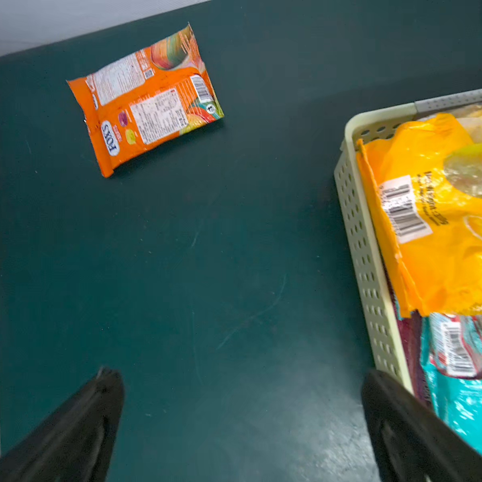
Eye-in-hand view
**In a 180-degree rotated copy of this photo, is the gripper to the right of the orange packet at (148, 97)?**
no

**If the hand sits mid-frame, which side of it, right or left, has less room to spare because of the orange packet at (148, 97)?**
left

